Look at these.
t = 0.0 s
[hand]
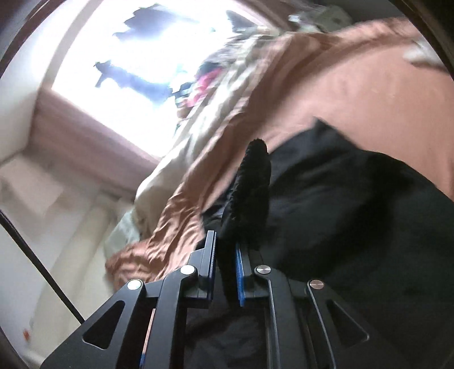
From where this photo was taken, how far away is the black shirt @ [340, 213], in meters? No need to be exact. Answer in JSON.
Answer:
{"answer_m": 0.15}
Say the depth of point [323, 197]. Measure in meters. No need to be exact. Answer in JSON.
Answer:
{"answer_m": 0.18}
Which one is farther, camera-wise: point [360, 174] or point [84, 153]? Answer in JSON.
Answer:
{"answer": "point [84, 153]"}
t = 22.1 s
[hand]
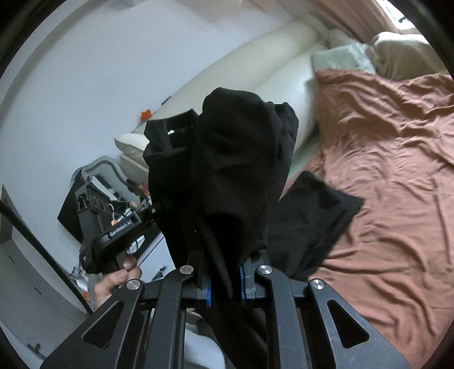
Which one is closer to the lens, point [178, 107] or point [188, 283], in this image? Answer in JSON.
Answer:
{"answer": "point [188, 283]"}
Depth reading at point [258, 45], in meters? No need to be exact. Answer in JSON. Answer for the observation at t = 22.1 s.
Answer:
{"answer_m": 0.77}
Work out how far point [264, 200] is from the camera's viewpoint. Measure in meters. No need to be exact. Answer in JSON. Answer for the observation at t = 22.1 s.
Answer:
{"answer_m": 0.09}
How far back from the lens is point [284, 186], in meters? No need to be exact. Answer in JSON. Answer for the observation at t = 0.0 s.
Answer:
{"answer_m": 0.24}
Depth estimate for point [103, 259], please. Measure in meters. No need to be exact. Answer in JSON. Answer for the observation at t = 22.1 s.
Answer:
{"answer_m": 0.17}
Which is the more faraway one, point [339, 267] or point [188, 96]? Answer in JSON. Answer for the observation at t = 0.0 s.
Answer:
{"answer": "point [188, 96]"}
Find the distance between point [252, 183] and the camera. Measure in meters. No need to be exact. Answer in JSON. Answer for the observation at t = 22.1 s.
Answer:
{"answer_m": 0.09}
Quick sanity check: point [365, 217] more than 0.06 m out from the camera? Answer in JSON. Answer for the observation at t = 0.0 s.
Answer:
{"answer": true}
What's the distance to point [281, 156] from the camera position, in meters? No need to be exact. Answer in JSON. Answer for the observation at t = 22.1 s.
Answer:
{"answer_m": 0.09}
